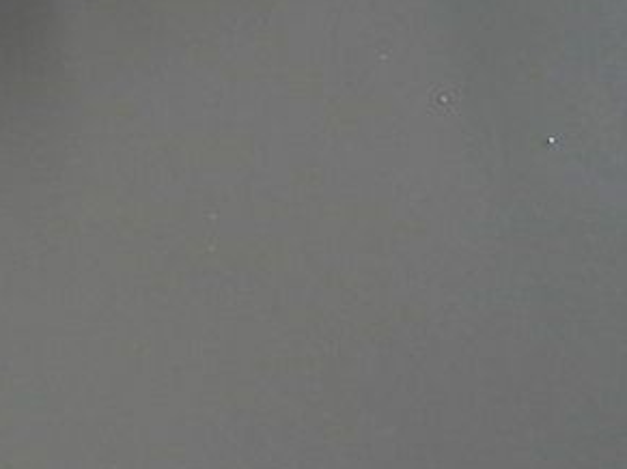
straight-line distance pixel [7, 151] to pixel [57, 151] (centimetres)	1.8
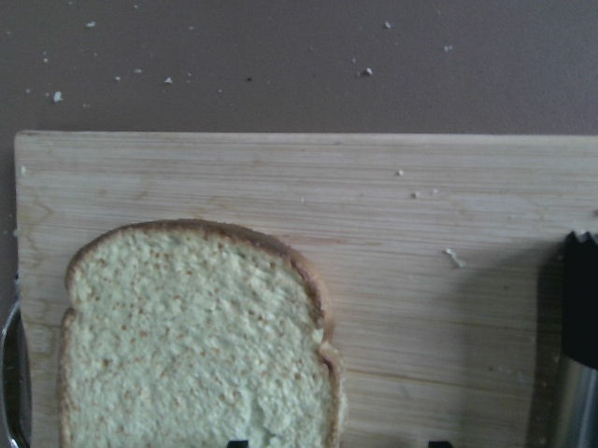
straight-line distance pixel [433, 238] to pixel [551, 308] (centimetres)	4.4
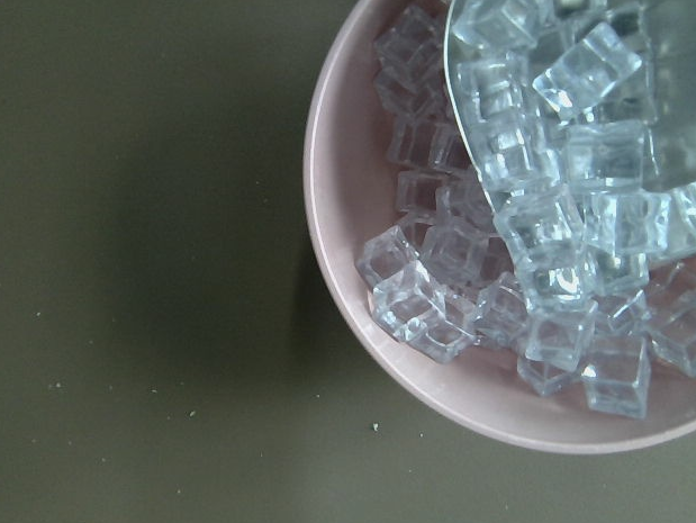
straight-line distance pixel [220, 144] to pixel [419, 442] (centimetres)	19.4
